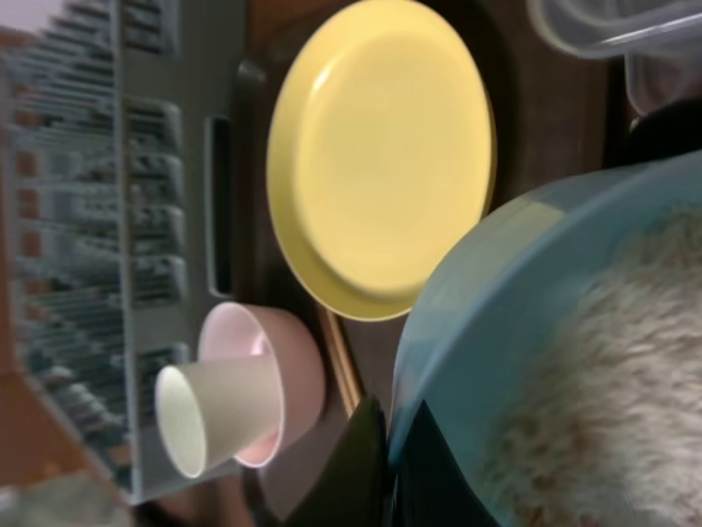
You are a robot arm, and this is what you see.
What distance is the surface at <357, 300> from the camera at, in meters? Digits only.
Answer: 0.304
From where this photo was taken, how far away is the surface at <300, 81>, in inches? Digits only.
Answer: 12.7
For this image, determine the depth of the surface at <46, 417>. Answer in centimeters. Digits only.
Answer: 93.1
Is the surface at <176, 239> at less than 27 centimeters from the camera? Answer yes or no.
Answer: no
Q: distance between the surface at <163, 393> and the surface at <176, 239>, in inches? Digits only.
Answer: 4.7
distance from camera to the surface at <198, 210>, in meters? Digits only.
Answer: 0.395
